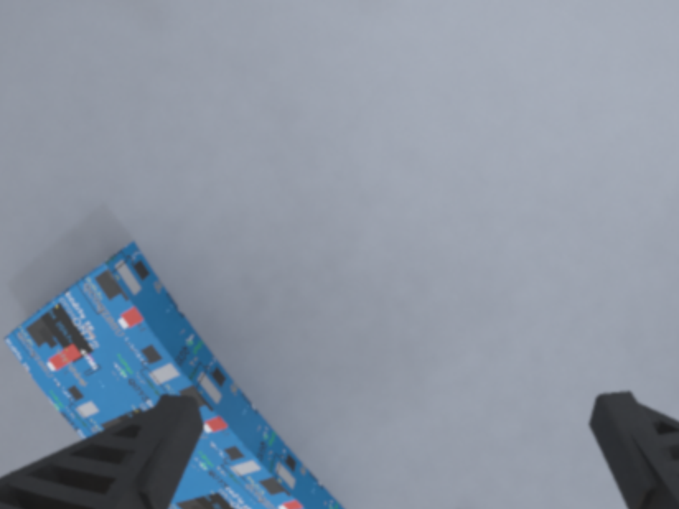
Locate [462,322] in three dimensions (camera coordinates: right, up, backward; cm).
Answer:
(5.7, -3.2, -22.4)

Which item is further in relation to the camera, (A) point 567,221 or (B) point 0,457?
(B) point 0,457

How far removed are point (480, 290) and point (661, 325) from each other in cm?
10.2

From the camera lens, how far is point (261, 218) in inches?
8.56

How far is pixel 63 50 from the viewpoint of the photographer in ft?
0.651

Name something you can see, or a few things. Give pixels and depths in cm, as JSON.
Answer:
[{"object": "box", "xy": [147, 354], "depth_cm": 21.9}]

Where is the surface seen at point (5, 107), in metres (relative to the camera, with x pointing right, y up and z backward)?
(-0.179, 0.075, -0.213)

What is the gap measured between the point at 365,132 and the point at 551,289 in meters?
0.111

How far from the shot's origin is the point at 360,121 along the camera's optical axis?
19.6cm

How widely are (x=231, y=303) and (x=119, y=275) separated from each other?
0.185 feet

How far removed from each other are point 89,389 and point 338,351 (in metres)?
0.136

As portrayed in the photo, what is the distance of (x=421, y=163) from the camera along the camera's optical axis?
0.654ft

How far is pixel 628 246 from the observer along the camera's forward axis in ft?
0.654

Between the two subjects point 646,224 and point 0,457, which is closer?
point 646,224

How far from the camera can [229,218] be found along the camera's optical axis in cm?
21.9

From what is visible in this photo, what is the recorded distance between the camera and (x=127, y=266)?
21.8 centimetres

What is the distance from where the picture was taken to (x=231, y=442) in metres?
0.233
